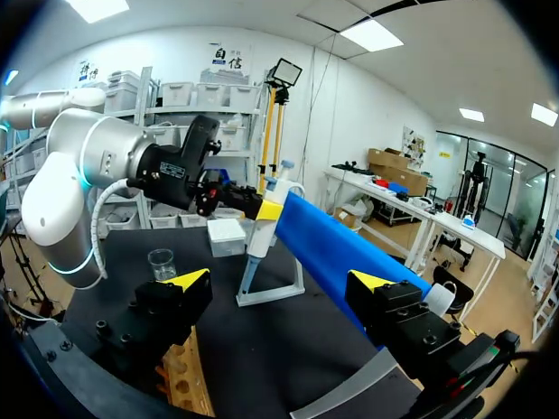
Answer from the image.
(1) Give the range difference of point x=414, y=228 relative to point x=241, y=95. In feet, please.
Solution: ~4.2 feet.
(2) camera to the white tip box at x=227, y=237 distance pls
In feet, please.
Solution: ~1.8 feet.
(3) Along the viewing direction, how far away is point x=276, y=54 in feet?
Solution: ~6.2 feet.
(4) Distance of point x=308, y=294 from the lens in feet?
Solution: ~1.4 feet.
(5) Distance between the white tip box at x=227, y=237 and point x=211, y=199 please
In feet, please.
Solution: ~1.1 feet.
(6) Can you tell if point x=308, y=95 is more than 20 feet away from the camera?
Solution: No.
